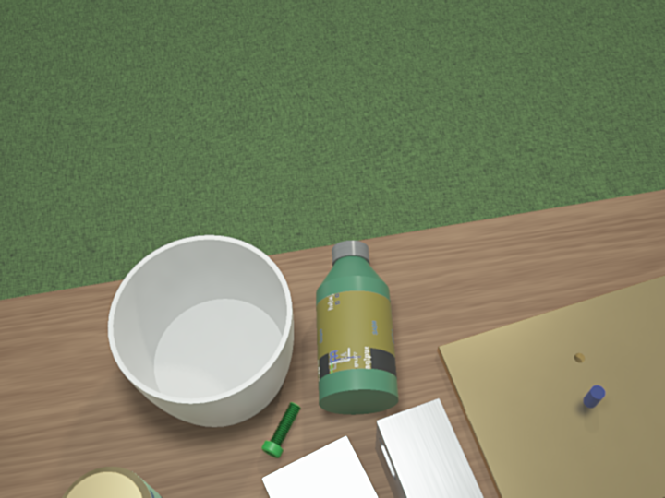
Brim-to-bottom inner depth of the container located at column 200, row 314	8.2 cm
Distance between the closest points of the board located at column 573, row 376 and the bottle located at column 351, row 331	3.8 cm
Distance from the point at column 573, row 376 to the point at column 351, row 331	17.3 cm
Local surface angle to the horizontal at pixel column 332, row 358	36 deg
